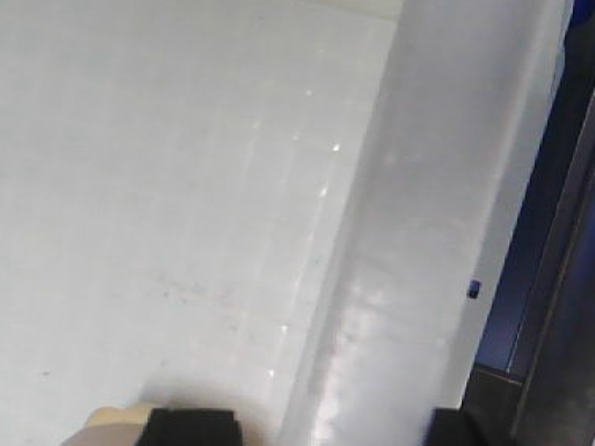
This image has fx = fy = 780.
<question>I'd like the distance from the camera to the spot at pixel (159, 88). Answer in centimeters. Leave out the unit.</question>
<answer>33.2</answer>
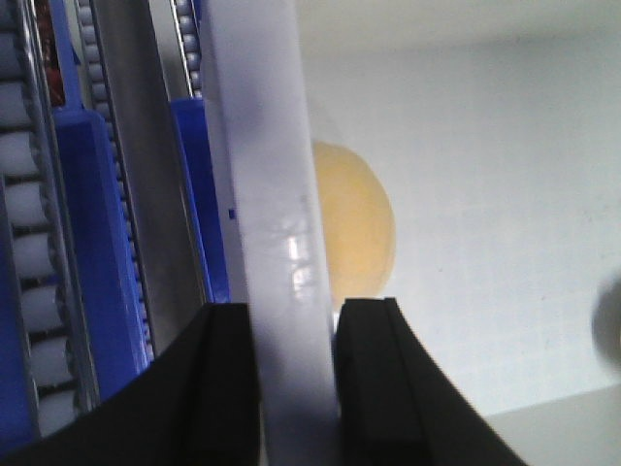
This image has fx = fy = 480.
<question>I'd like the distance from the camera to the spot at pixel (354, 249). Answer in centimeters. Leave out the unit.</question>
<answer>26.8</answer>
